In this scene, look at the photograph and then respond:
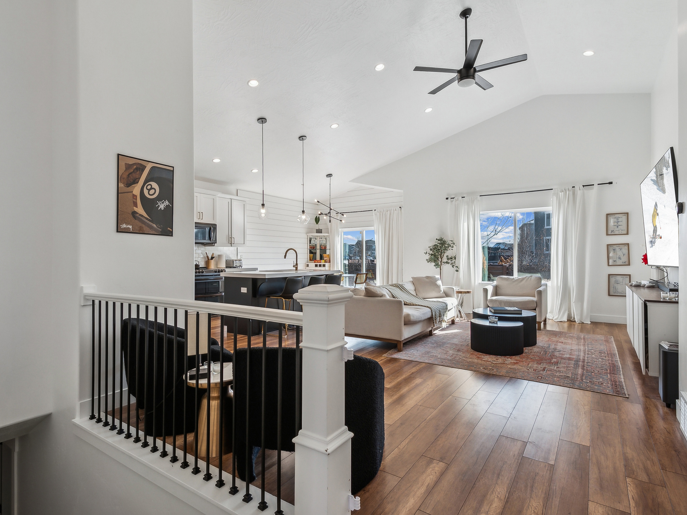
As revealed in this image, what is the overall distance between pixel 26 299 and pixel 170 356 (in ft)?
3.95

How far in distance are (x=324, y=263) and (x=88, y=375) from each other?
6887mm

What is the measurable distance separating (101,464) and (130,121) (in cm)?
226

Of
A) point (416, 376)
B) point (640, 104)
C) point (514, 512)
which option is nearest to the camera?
point (514, 512)

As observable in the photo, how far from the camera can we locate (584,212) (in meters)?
6.49

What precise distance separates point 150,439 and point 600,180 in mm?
7350

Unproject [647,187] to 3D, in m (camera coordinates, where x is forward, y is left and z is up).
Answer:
(4.69, -3.80, 0.88)

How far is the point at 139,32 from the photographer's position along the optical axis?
2.68 m

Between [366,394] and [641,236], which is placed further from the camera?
[641,236]

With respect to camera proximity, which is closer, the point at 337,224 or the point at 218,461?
the point at 218,461

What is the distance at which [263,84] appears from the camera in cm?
470

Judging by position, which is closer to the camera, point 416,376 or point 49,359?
point 49,359

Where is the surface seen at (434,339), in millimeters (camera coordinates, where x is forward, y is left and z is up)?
(5127, -1258, -1140)

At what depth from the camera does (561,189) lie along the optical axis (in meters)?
6.63

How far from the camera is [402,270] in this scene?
28.3 ft

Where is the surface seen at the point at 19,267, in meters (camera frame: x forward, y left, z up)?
(2.45, 2.19, -0.07)

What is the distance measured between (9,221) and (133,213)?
0.74 m

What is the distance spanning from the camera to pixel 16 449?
2.81 metres

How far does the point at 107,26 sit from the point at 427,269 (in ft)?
22.4

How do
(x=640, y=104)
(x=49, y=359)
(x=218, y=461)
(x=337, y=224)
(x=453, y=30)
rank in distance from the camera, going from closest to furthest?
(x=218, y=461) → (x=49, y=359) → (x=453, y=30) → (x=640, y=104) → (x=337, y=224)

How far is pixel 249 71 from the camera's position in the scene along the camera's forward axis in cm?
440

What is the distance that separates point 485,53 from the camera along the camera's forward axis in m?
5.28

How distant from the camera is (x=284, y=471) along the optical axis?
2029 millimetres
